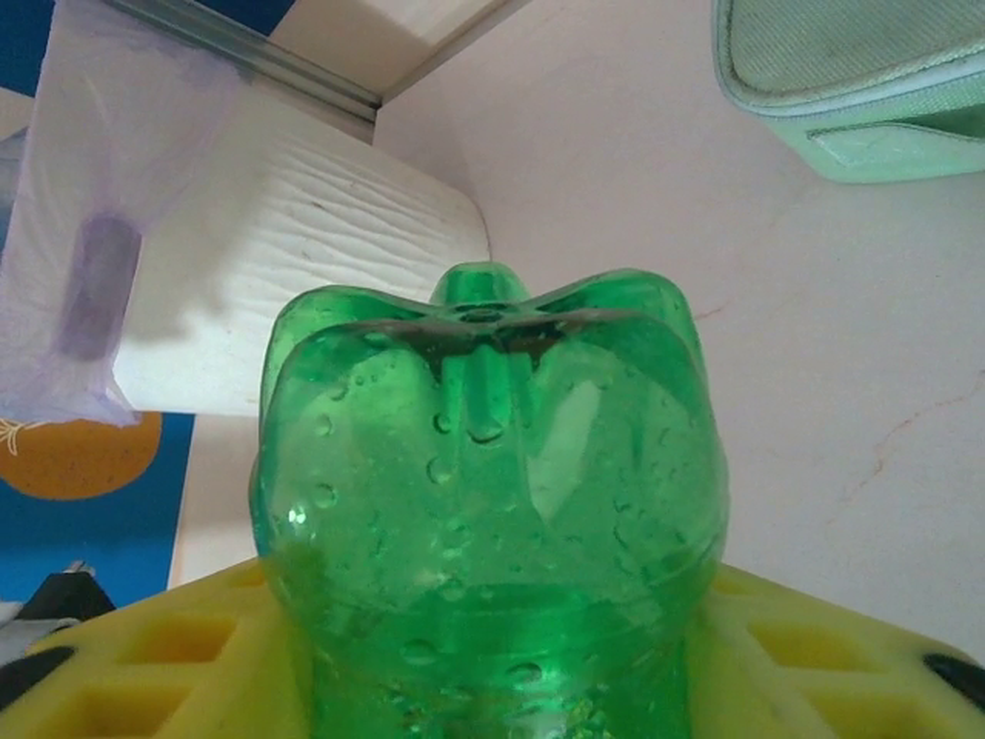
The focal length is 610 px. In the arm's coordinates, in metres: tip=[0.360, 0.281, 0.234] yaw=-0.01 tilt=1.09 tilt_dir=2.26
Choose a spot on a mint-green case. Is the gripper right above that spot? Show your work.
Mint-green case: at (870, 85)
Where the gripper would land: (947, 563)
Offset right in the image ≈ 0.030 m, after correcting for the viewing angle (in raw pixels, the point is left of the landing spot)
Offset up in the image ≈ 0.145 m
Image right, in the arm's axes = (cos(yaw), sin(yaw)) = (cos(-0.01), sin(-0.01)) = (1.000, -0.010)
Image up, in the arm's axes = (-sin(yaw), cos(yaw)) = (0.010, 1.000)
Move = offset right * image right + offset up * image up = 0.030 * (1.000, -0.010) + 0.145 * (0.010, 1.000) = (0.031, 0.145) m
Target = tip + move = (0.360, 0.281) + (0.031, 0.145) = (0.391, 0.426) m
Distance to move = sqrt(0.031^2 + 0.145^2) = 0.148 m
Lined up (within 0.02 m)? 0.148 >= 0.02, so no
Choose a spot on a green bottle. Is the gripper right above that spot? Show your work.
Green bottle: at (490, 504)
Where the gripper would land: (947, 563)
Offset right in the image ≈ 0.025 m, after correcting for the viewing angle (in raw pixels, the point is left of the landing spot)
Offset up in the image ≈ 0.010 m
Image right, in the arm's axes = (cos(yaw), sin(yaw)) = (cos(-0.01), sin(-0.01)) = (1.000, -0.010)
Image up, in the arm's axes = (-sin(yaw), cos(yaw)) = (0.010, 1.000)
Move = offset right * image right + offset up * image up = 0.025 * (1.000, -0.010) + 0.010 * (0.010, 1.000) = (0.025, 0.010) m
Target = tip + move = (0.360, 0.281) + (0.025, 0.010) = (0.385, 0.291) m
Distance to move = sqrt(0.025^2 + 0.010^2) = 0.027 m
Lined up (within 0.02 m)? 0.027 >= 0.02, so no
